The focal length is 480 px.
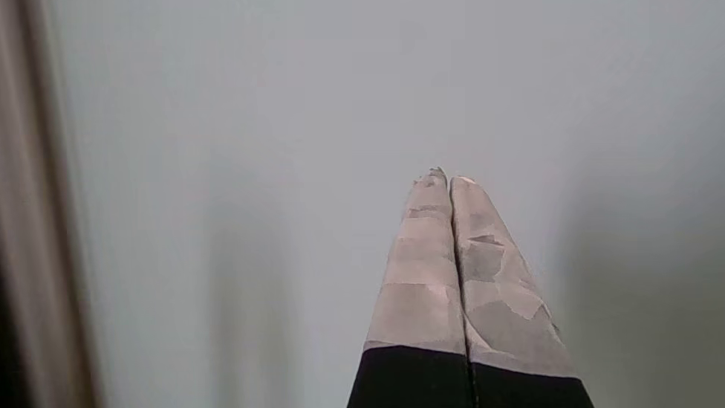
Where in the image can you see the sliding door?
(445, 56)

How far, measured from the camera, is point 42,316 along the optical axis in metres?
0.694

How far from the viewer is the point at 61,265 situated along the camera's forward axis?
28.08 inches

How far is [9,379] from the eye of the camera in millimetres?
712

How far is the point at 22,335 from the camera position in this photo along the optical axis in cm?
69.7

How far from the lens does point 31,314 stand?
69.0 centimetres
